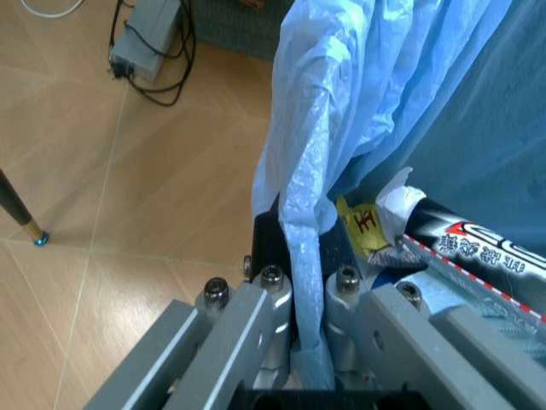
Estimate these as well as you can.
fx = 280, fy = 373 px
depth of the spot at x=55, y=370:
66.6 centimeters
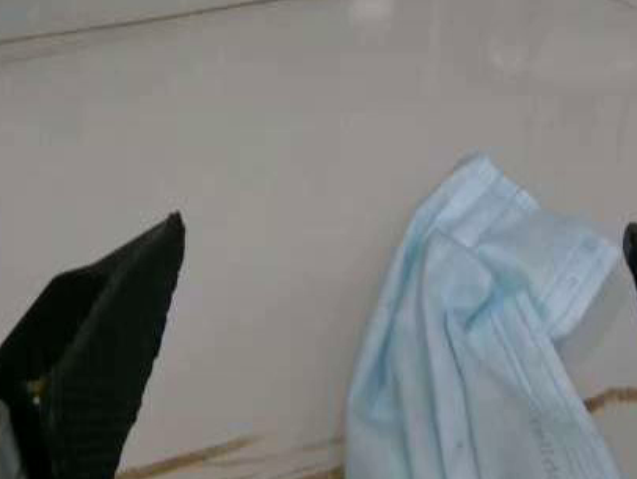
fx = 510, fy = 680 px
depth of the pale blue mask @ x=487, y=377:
19.6 centimeters
